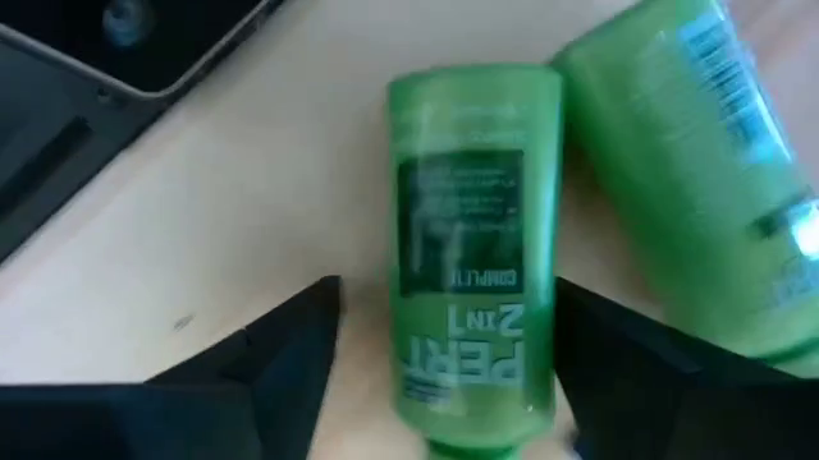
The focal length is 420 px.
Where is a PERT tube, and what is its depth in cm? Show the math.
Location: (544, 318)
Opposite edges: (393, 261), (554, 261)
Size in the image = 554 - 393 = 161 px
Actual size: about 3.3 cm
Depth = focal length * actual size / size in the image = 420 * 3.3 / 161 = 8.6 cm
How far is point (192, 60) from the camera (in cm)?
8.9
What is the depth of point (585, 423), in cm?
8.4
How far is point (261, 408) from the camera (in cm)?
6.1
